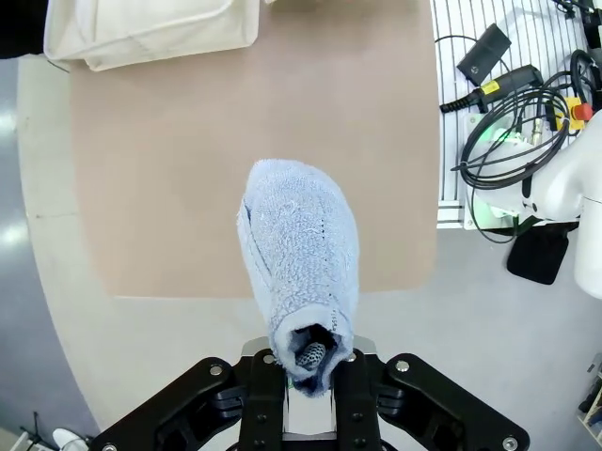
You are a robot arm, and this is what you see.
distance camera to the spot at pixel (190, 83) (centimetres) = 45
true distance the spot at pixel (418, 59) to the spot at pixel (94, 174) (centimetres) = 54
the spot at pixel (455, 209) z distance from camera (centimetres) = 65
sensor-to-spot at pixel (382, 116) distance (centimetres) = 47
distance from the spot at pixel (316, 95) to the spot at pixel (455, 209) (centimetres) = 39
